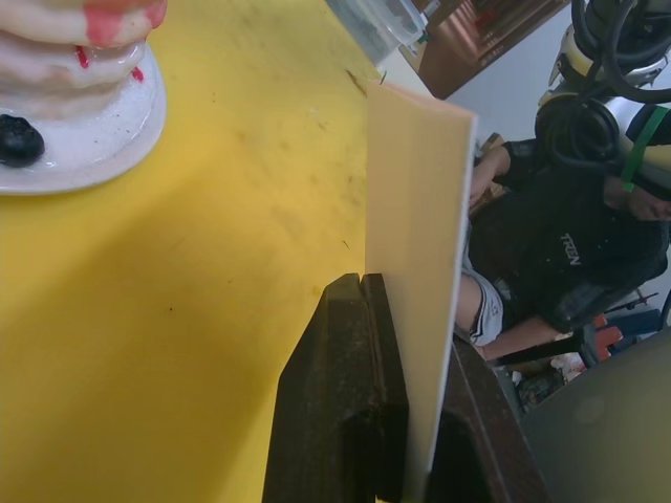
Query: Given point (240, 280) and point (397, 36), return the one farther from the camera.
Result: point (397, 36)
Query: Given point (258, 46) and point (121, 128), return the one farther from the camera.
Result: point (258, 46)
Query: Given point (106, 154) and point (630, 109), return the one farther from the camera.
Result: point (630, 109)
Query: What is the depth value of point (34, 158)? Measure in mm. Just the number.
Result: 103
